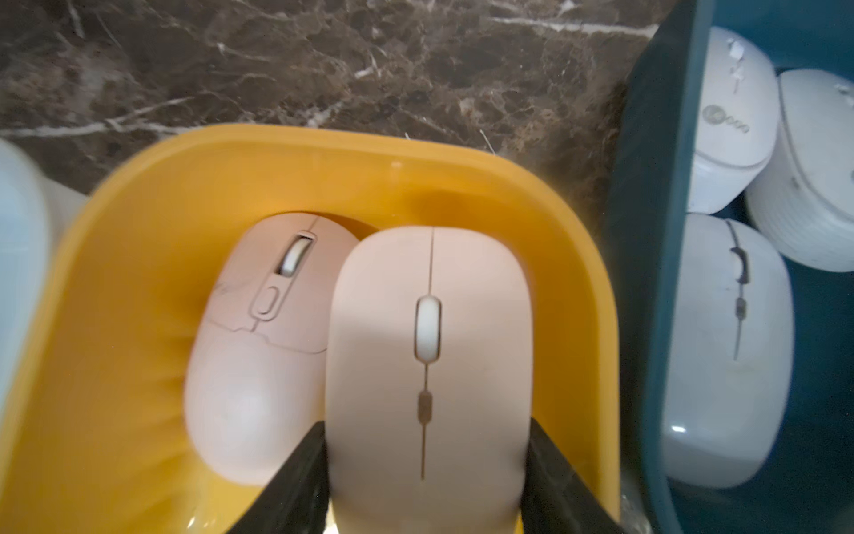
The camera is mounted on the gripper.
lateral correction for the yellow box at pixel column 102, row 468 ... Left.
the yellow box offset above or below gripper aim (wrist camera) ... 0.7cm down.
